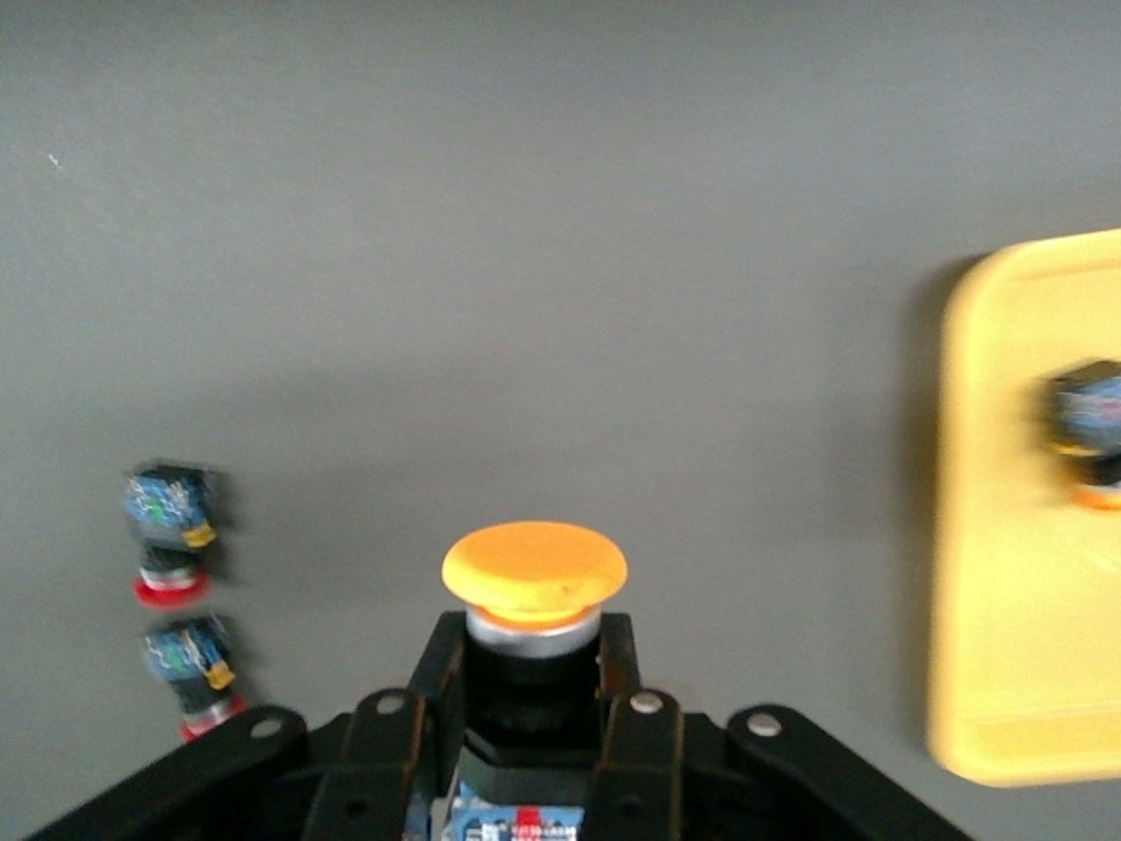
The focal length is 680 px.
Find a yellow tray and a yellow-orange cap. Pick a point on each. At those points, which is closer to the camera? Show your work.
Yellow tray: at (1025, 643), depth: about 42.0 cm
Yellow-orange cap: at (535, 573), depth: about 13.8 cm
Compare the depths: 13.8 < 42.0
Closer: yellow-orange cap
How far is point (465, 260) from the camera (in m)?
0.356
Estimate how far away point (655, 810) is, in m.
0.085
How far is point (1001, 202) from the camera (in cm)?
33.7
